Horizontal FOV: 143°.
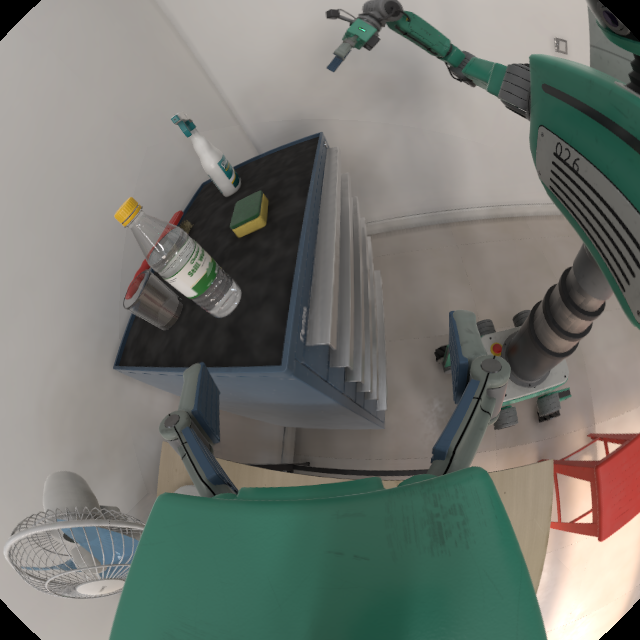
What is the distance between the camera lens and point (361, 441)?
108.1 centimetres

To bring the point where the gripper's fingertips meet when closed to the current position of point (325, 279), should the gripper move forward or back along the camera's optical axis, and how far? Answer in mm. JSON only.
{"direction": "forward", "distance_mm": 247}

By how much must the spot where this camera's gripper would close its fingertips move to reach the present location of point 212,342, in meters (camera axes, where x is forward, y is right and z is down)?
(0.228, -0.161, 0.014)

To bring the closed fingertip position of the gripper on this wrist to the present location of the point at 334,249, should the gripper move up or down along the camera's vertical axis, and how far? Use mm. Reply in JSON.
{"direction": "up", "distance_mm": 131}

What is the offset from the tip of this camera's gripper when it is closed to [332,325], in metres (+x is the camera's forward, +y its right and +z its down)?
(0.210, 0.014, -0.012)

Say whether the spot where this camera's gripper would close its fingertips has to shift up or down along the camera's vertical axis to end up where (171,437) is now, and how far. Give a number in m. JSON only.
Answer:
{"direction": "down", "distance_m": 0.026}

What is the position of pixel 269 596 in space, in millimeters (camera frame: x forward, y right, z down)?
(21, -7, 41)

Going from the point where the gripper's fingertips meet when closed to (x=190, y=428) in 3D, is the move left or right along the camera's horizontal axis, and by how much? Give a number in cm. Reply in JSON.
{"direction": "left", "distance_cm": 5.3}

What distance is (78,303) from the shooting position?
37.9 cm

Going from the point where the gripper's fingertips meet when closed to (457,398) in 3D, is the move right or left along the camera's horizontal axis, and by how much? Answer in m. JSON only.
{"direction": "right", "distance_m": 0.052}

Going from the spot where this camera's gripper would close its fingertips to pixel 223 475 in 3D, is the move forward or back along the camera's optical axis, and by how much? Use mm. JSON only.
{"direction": "back", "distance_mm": 57}

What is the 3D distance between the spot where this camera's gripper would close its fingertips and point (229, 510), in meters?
0.09

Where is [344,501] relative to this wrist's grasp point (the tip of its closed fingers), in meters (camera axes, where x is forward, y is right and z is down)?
(-0.089, 0.002, 0.012)

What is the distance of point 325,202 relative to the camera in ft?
1.54

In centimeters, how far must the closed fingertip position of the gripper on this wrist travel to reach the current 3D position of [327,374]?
28.3

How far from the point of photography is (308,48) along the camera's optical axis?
65.4cm

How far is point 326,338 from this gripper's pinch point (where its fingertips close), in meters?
0.20

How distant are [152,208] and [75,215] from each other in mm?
251

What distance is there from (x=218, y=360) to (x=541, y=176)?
58.7 centimetres

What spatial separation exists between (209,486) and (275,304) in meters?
0.29
